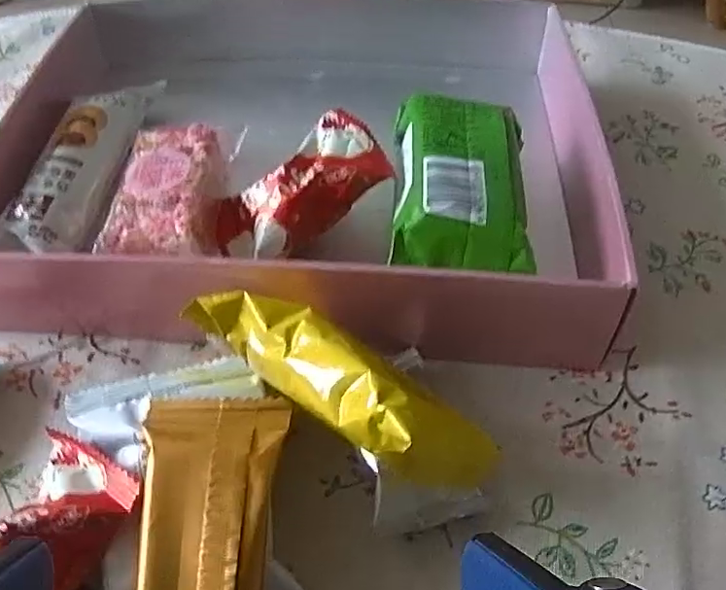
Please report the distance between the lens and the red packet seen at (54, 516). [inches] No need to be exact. 7
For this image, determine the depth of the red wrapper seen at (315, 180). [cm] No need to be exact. 26
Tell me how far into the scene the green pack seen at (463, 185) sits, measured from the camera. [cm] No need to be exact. 25
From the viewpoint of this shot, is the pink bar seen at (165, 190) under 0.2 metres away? no
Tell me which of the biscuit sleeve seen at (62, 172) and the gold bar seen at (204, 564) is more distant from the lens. biscuit sleeve
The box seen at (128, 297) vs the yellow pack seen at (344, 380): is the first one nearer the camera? no
